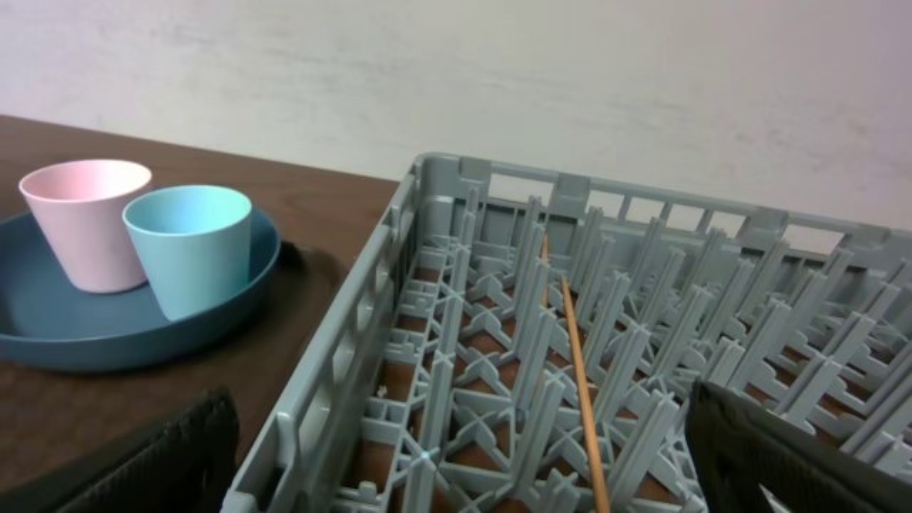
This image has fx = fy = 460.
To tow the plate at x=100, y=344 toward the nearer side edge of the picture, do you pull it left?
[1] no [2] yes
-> 2
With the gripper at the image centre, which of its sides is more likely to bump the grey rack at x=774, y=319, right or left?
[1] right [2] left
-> 1
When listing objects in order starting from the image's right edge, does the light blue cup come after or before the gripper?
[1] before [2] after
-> 2
